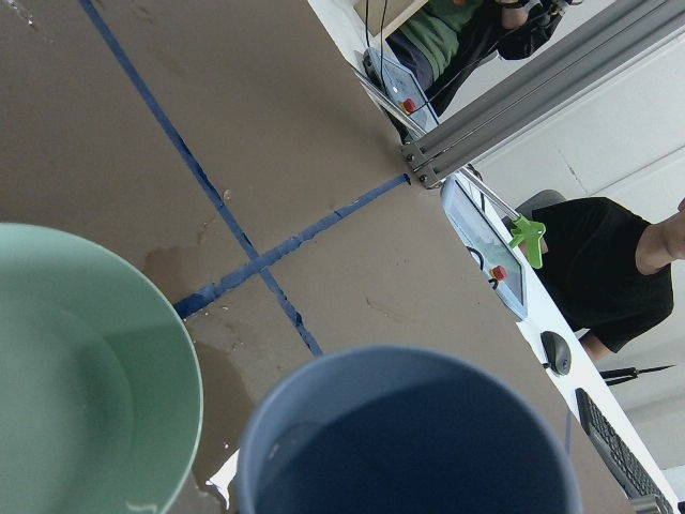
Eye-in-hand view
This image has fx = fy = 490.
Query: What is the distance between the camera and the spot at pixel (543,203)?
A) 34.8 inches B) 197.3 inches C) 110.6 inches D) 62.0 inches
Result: D) 62.0 inches
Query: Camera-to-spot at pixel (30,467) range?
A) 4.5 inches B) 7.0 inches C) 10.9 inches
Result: B) 7.0 inches
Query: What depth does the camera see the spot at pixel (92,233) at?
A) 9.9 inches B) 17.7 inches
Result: A) 9.9 inches
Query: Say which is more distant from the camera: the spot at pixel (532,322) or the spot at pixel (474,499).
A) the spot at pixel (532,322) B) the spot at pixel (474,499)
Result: A) the spot at pixel (532,322)
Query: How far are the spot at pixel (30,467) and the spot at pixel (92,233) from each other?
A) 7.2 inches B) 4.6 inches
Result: B) 4.6 inches
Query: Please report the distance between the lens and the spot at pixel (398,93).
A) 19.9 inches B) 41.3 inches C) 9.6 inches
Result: B) 41.3 inches
